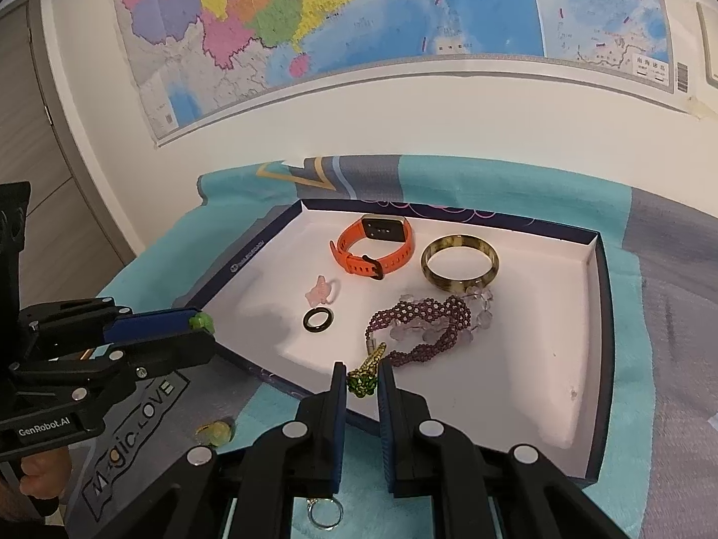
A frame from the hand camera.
The width of the orange watch is 0.07 meters.
The camera sees the orange watch at a depth of 0.27 meters.
